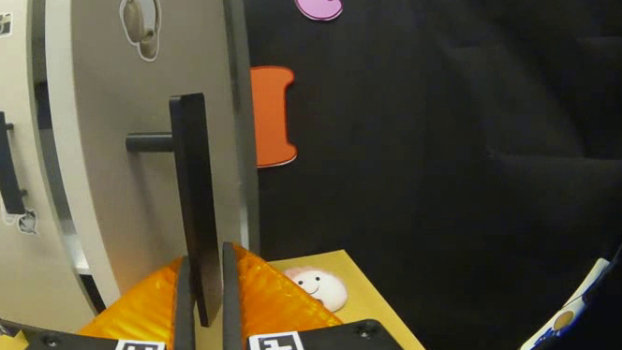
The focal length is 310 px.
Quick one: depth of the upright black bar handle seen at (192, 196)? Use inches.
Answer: 4.3 inches
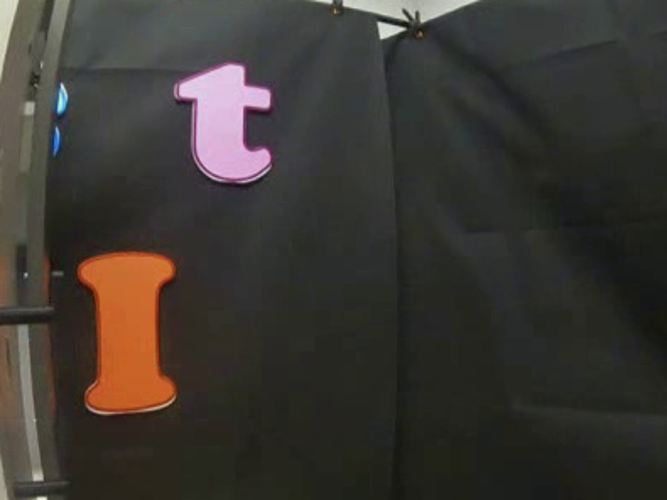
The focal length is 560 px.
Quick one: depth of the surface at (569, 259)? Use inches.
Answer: 33.3 inches
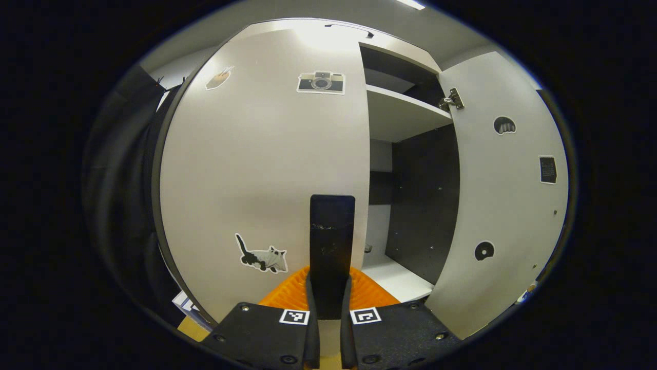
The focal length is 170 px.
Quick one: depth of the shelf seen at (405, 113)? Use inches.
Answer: 11.2 inches
